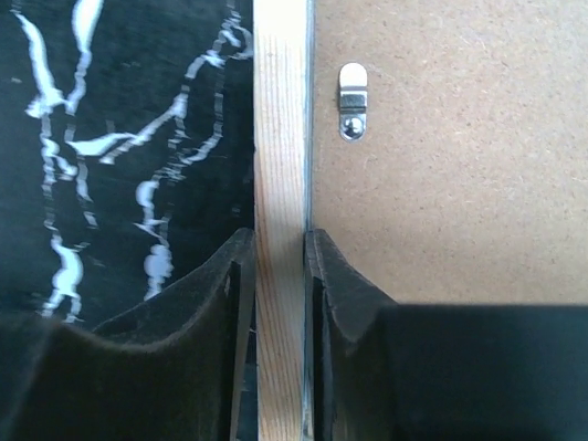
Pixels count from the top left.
Would a line sliding down from the top of the photo reach the wooden edging @ (272, 176) before the small metal clip @ (353, 74)?
Answer: No
With image rows numbered from the top starting at zero, is the row number of the wooden edging @ (272, 176) smaller than that of the small metal clip @ (353, 74)?
Answer: No
